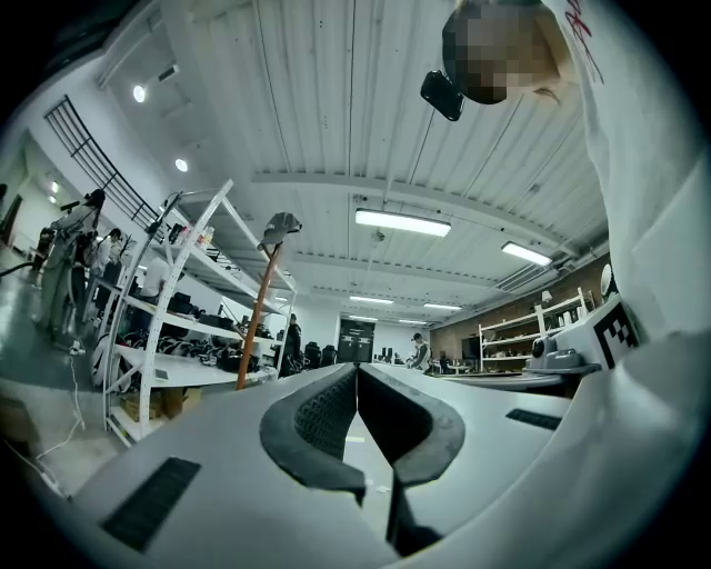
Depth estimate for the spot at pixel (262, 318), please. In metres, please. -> Around 2.535 metres
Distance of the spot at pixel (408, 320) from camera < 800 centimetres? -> Yes
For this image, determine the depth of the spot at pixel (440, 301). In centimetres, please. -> Around 489.4 centimetres
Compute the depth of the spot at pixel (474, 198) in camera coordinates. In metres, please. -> Around 1.726 metres
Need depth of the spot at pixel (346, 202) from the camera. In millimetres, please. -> Around 2132 millimetres
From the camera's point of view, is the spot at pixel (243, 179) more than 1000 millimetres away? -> Yes
